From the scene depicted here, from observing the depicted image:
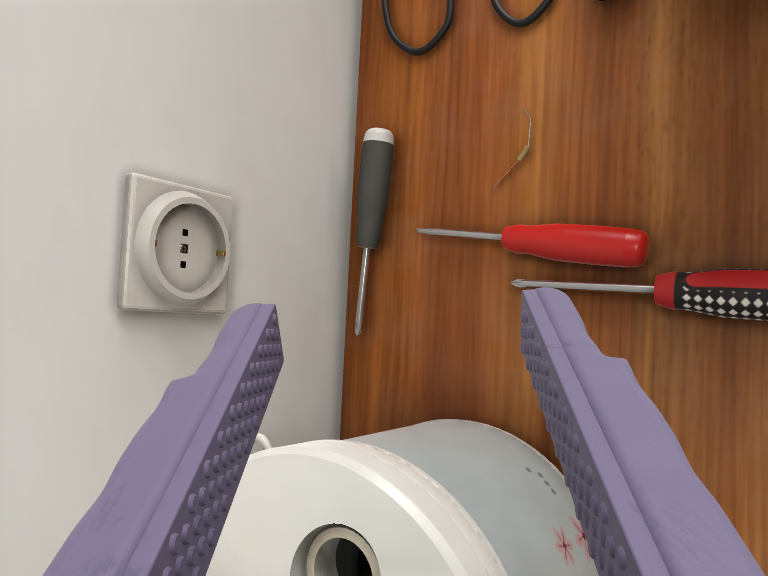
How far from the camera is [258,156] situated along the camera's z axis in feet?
1.639

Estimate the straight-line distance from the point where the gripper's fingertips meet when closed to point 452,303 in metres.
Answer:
0.358

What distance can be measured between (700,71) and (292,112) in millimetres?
299

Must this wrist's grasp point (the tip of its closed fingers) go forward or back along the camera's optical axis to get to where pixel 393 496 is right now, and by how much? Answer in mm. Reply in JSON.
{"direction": "forward", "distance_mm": 144}

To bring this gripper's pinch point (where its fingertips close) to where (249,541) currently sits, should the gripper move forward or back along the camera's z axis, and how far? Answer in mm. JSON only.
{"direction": "forward", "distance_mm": 175}

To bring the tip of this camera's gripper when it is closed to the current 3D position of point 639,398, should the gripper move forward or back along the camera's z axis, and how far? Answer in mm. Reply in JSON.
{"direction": "back", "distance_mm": 55}

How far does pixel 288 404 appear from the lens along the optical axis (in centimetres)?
53.2

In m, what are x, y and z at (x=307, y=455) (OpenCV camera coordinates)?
(-0.040, 0.087, 0.340)

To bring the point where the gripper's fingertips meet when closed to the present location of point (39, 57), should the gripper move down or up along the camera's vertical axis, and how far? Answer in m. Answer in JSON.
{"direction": "up", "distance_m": 0.135}

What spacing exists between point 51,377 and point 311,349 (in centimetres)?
22.6

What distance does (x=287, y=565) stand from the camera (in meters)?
0.325

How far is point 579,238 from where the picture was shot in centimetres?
44.5

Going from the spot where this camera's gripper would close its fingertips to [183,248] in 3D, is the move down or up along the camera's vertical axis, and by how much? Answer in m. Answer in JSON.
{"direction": "up", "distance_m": 0.036}

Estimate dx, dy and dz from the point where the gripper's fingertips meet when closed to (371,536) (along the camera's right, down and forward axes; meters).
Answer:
(-0.010, 0.107, 0.141)

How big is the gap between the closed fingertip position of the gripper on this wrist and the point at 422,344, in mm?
370

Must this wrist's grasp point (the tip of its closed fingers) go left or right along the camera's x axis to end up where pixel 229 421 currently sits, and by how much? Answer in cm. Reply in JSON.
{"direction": "left", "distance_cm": 3.3}

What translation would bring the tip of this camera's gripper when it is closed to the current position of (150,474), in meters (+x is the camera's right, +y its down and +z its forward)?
(-0.040, 0.019, -0.065)

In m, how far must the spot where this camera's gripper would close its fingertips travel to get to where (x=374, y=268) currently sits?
0.399

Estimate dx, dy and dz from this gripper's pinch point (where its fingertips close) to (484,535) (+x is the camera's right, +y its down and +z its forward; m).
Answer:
(0.046, 0.113, 0.158)

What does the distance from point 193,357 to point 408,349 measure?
0.176 m
